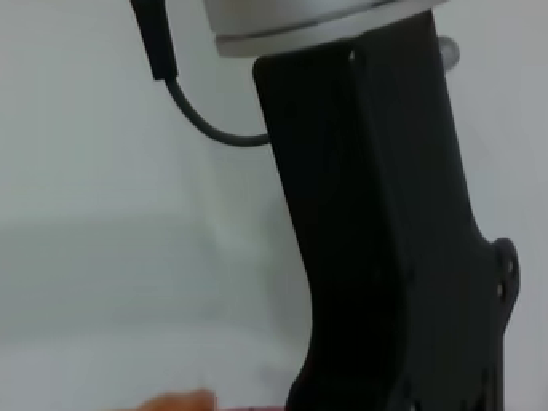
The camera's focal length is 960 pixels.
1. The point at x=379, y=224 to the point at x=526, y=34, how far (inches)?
Best guess: 15.9 in.
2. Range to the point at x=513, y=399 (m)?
Somewhere near 0.429 m.
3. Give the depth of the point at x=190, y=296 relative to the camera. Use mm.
Roughly 425 mm from the viewpoint.
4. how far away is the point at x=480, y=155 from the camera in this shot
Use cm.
That's 52.2 cm.
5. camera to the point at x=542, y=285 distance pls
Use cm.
Close to 47.4 cm.
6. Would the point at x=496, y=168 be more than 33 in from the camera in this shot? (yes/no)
No.
